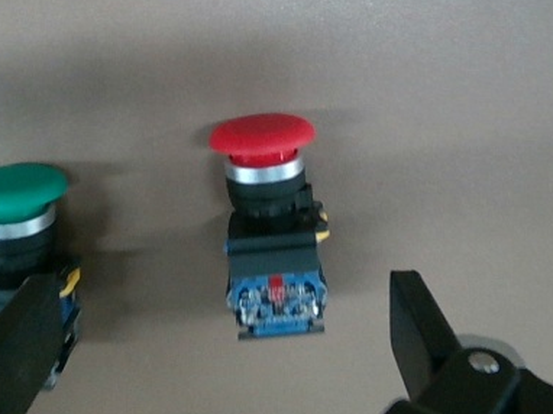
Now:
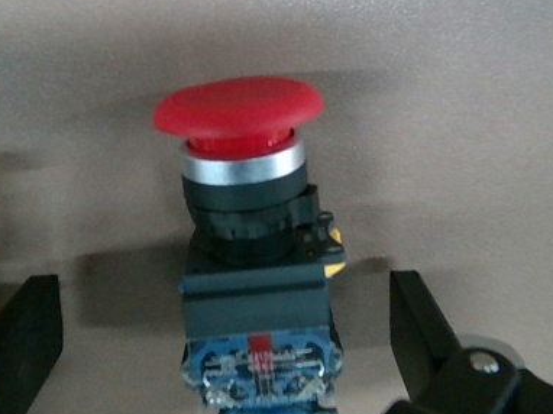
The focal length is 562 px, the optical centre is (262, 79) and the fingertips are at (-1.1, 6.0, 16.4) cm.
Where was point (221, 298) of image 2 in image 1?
[251, 254]
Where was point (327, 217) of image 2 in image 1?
[318, 205]
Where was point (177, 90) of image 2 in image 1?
[221, 121]
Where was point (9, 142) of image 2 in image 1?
[108, 155]
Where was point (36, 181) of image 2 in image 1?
[126, 182]
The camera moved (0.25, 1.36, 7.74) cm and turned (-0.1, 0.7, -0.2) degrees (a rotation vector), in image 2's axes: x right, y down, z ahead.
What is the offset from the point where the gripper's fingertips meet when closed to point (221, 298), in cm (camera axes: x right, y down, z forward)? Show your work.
Same point in image 1: (251, 254)
Lens distortion: small
With the camera's turn undone = (251, 254) rotated by (0.1, -0.7, 0.2) degrees = (244, 253)
Shift in y = 253 - 298 = -45 px
Pixels from centre = 253 - 79 = 174 px
Depth = (focal length * move down - pixels from centre * move ahead) / shift = (562 * 1.36 - 174 * 7.74) / (-45) = (764.32 - 1346.76) / (-45) = -582.44 / (-45) = 12.9 cm
Right of the camera = (x - centre x) * depth / focal length = (221 - 262) * 12.9 / 562 = -0.9 cm
Down from the camera = (y - centre y) * depth / focal length = (298 - 79) * 12.9 / 562 = 5.0 cm
From the fingertips = (right, down, depth) - fingertips = (-0.9, 5.0, 12.9) - (-1.1, 6.0, 16.4) = (0.2, -1.0, -3.5) cm
Between the fingers? maybe
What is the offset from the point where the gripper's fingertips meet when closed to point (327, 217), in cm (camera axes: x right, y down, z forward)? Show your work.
Same point in image 1: (318, 205)
Lens distortion: small, but the shift is too small to rely on once the turn is undone
Depth by eye ~ 14.6 cm
Right of the camera = (x - centre x) * depth / focal length = (327 - 262) * 14.6 / 562 = 1.7 cm
Down from the camera = (y - centre y) * depth / focal length = (217 - 79) * 14.6 / 562 = 3.6 cm
From the fingertips = (right, down, depth) - fingertips = (1.7, 3.6, 14.6) - (-1.1, 6.0, 16.4) = (2.8, -2.4, -1.8) cm
Between the fingers? no
